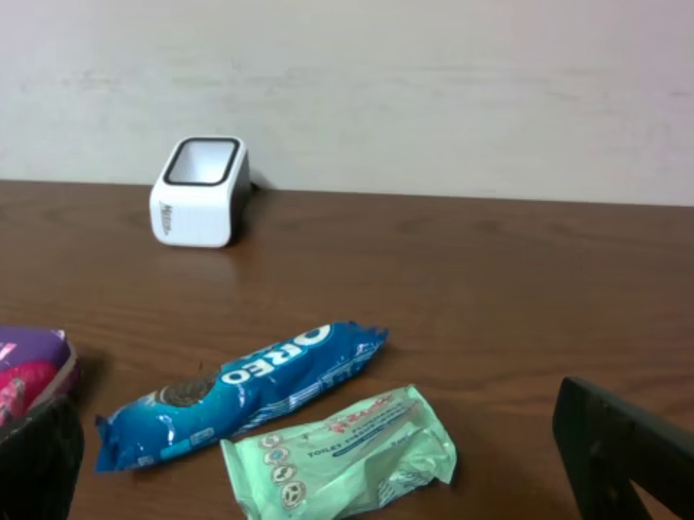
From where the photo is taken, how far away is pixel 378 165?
23.47 inches

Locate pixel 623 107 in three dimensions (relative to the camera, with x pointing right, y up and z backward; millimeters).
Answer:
(301, 167, -535)

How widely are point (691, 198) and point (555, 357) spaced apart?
364 mm

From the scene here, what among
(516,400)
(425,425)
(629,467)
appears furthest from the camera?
(516,400)

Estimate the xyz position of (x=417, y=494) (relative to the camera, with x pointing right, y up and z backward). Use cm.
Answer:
(3.8, -12.9, -26.0)

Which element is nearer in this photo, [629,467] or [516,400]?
[629,467]

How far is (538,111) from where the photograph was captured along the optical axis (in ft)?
1.790

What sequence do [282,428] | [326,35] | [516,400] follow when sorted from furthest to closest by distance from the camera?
1. [326,35]
2. [516,400]
3. [282,428]

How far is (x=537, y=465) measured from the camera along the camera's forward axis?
0.279m

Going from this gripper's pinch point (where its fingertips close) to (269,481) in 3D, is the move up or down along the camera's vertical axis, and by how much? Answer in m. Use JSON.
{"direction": "down", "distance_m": 0.078}

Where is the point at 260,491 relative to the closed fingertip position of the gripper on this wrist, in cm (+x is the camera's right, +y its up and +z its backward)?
(-3.5, -8.2, -13.7)

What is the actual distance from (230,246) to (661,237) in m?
0.454

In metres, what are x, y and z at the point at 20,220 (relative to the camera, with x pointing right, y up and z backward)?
(-0.403, 0.049, -0.544)

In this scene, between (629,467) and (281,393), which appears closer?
(629,467)

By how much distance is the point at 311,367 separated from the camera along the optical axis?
1.004ft

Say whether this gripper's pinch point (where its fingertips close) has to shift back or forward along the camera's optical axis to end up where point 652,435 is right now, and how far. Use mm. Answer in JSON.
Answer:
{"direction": "back", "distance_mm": 20}

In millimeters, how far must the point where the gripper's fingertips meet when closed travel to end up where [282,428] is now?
214

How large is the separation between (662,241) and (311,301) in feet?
1.225

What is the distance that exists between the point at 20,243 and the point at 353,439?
45.7 cm

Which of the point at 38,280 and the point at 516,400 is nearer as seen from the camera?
the point at 516,400

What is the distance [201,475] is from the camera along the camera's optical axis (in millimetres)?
263

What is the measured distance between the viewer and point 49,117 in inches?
23.88

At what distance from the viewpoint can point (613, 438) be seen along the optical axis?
8.2 cm

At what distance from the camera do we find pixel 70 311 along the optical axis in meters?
0.393

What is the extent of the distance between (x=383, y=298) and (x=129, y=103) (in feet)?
1.409

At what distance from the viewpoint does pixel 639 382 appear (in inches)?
13.27

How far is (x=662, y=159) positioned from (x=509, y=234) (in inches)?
8.13
